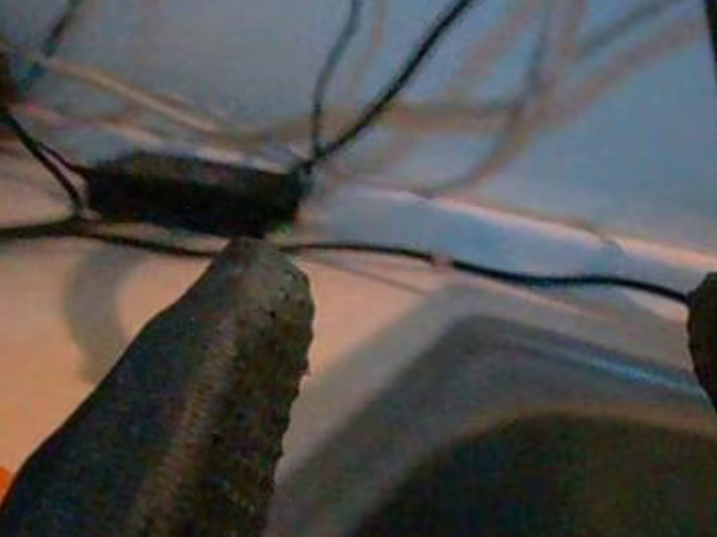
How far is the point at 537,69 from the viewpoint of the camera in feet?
1.396

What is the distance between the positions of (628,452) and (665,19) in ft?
0.693

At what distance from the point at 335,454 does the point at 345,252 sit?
0.191 metres

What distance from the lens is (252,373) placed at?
0.078 metres

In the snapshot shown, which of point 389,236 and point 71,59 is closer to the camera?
point 389,236

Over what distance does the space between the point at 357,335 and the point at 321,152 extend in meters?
0.105

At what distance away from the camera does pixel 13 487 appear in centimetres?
6.6

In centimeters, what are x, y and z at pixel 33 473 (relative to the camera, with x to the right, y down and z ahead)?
(-2.5, 1.6, 6.6)

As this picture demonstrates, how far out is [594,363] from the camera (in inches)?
15.19

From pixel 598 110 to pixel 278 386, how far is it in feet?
1.218

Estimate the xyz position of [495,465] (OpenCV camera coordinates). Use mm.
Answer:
(58, 84, 346)

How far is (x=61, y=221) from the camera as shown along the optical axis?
49.6 cm

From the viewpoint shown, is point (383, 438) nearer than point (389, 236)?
Yes

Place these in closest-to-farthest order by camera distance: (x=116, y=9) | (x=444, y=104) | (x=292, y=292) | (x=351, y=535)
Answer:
1. (x=292, y=292)
2. (x=351, y=535)
3. (x=444, y=104)
4. (x=116, y=9)

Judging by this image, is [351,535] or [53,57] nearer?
[351,535]

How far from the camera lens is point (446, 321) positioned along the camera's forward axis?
0.421m

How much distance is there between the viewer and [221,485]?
0.069 metres

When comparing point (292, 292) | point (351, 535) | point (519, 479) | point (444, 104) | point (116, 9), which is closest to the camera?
point (292, 292)

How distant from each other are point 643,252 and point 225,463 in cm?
39.6

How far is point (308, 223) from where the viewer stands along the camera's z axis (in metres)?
0.513

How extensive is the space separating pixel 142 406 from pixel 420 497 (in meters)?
0.267

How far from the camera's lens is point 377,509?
301 millimetres

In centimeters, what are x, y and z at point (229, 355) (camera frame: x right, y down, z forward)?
(-1.2, 0.8, 7.6)
